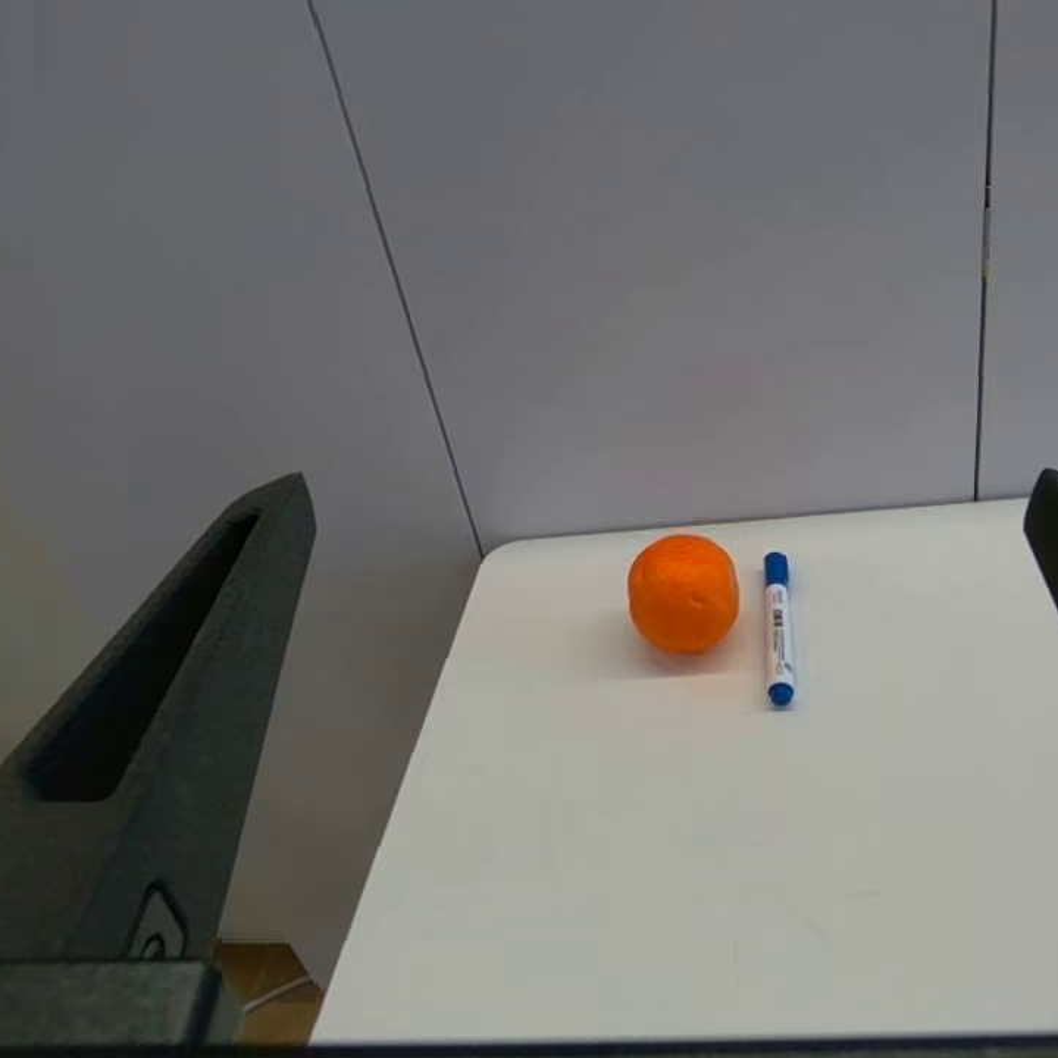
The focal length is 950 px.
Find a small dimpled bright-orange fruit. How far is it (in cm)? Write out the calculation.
Position in the image: (686, 597)
Endpoints: (683, 535), (683, 653)
Size in pixels = 653 - 535 = 118 px
Physical size ~ 7.7 cm
Depth = focal length * physical size / size in pixels = 950 * 7.7 / 118 = 62.0 cm
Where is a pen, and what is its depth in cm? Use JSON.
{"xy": [778, 560], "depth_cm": 68.7}
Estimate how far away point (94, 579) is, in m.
0.875
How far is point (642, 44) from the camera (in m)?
0.567
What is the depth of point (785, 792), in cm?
53.3
